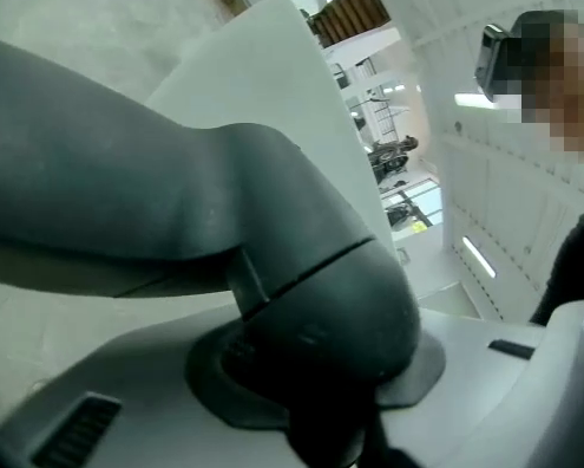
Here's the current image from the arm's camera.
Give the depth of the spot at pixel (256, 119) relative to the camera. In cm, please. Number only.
41.3
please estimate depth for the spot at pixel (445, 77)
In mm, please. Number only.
1750
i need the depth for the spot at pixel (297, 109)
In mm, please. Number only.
384
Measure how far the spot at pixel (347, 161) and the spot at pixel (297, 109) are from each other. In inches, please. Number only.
7.6
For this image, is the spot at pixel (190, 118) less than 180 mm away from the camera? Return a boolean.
false
